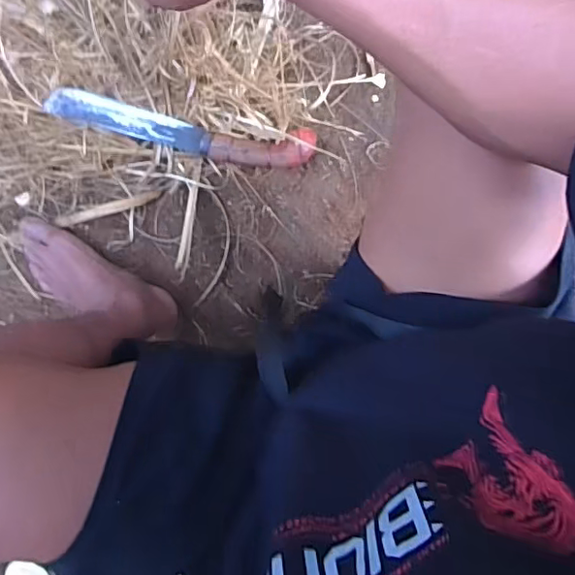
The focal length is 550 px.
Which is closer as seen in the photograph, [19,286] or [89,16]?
[89,16]

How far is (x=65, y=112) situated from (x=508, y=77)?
1.874ft

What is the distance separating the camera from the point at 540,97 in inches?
10.49

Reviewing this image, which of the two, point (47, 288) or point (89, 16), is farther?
point (47, 288)

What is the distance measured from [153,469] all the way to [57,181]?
43.3 cm

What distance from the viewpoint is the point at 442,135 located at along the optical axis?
1.185ft

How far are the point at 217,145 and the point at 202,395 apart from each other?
33.3cm

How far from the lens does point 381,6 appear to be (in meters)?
0.263

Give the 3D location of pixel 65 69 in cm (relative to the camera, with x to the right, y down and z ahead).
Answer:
(-28.8, -28.3, 64.6)

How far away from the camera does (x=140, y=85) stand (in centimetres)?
64.8

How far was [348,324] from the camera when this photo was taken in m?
0.499

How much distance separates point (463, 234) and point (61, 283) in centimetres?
51.7

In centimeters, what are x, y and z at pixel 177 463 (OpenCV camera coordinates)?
(-8.4, 12.5, 41.8)

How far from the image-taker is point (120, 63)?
631mm

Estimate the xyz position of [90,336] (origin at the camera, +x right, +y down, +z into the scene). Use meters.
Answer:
(-0.196, 0.047, 0.532)

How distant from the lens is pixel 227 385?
1.584ft

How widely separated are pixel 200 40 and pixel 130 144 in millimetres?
163

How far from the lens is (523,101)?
27.1 cm

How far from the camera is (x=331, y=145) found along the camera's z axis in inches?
28.15

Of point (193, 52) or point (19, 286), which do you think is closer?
point (193, 52)

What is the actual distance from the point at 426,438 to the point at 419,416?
16 millimetres
